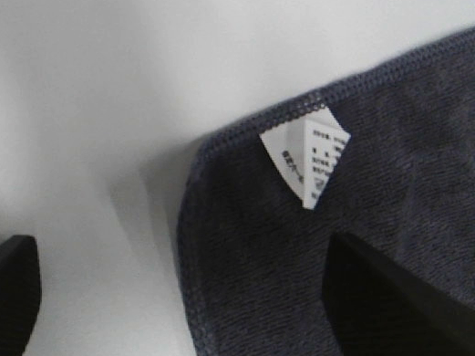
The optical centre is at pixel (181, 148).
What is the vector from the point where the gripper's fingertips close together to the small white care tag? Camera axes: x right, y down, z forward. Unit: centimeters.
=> (4.1, -3.3, 2.7)
